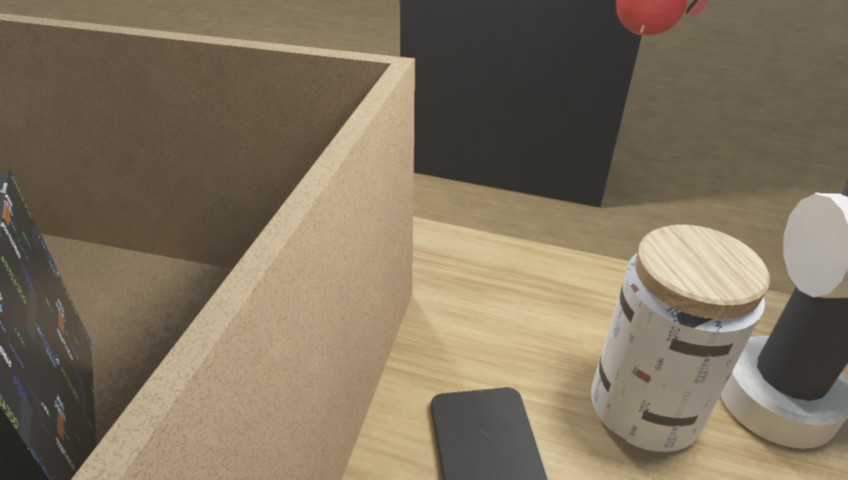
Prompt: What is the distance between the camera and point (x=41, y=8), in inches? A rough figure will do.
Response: 133

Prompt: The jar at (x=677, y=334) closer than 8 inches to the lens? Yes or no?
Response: No

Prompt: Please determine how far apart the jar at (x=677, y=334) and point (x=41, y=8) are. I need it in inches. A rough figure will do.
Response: 159

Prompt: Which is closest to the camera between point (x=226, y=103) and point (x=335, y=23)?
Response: point (x=226, y=103)

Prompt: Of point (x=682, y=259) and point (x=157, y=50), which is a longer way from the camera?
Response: point (x=157, y=50)

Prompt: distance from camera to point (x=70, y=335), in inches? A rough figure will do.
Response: 17

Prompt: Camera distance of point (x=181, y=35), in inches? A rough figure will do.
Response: 17

